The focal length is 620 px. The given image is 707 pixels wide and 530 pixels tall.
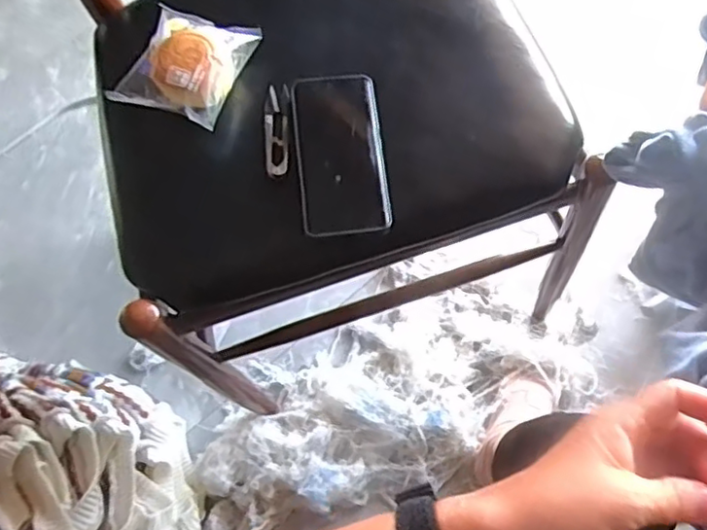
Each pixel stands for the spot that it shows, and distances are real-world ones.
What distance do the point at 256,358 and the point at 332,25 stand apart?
500 millimetres

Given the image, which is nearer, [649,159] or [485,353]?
[649,159]

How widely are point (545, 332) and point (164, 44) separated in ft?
2.036

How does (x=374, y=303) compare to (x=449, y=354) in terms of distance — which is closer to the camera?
(x=374, y=303)

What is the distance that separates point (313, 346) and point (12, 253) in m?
0.509

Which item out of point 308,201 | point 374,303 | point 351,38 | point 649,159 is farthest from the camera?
point 374,303

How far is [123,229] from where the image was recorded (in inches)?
24.65

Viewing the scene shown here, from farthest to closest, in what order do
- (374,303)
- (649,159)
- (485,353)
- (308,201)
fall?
(485,353)
(374,303)
(308,201)
(649,159)

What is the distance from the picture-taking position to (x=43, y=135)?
1.185 m

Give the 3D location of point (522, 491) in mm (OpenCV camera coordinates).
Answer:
(84, 111, 291)

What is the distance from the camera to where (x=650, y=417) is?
0.982 ft

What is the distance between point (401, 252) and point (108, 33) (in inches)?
15.09

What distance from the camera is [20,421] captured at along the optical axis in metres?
0.821

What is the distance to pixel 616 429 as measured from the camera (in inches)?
11.66

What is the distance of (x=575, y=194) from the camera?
1.928 ft

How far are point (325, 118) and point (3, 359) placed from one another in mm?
676

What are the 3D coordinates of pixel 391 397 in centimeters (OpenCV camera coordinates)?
(5.8, 19.0, 87.8)

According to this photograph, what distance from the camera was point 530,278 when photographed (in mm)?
929

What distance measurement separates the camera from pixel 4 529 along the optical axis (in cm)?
78.4

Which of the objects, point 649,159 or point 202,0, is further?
point 202,0

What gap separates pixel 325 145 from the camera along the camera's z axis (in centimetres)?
58.2

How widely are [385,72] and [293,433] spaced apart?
19.79 inches

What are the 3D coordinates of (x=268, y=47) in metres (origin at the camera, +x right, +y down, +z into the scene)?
(-0.075, -0.207, 0.635)
